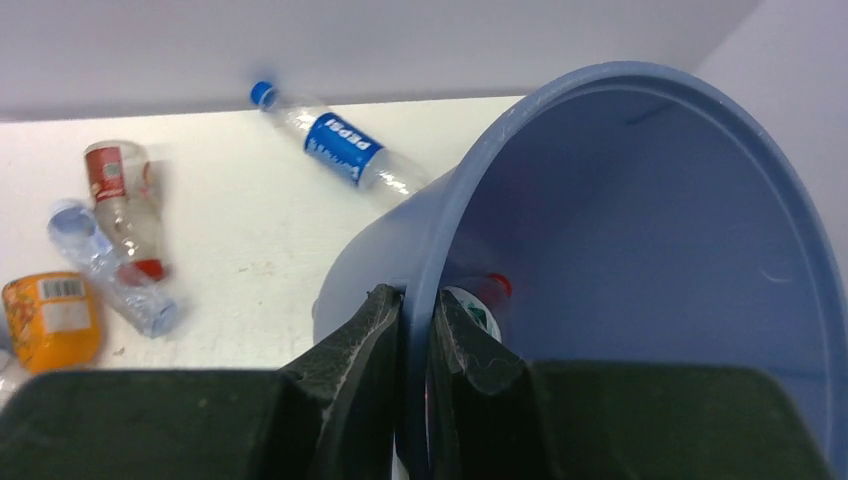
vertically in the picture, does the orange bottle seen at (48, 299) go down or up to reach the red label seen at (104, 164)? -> Up.
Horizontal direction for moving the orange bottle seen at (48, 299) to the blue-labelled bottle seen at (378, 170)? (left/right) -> Right.
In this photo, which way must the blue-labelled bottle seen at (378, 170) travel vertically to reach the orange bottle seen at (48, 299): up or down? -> Down.
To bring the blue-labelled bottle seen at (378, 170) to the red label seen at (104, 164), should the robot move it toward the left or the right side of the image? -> Left.
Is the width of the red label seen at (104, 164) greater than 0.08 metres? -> Nope.
